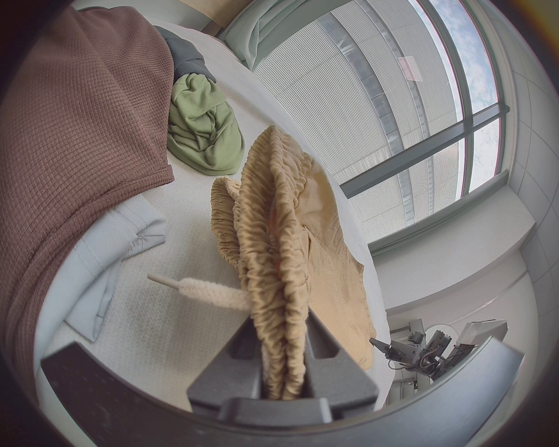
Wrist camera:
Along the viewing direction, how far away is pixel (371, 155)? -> 45.2 in
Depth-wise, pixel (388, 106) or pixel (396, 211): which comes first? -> pixel (388, 106)
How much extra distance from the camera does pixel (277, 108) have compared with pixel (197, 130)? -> 19.8 in
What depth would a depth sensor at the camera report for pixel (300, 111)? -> 35.6 in
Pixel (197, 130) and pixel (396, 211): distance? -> 79.2 in
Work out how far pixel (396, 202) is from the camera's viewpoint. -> 55.7 in
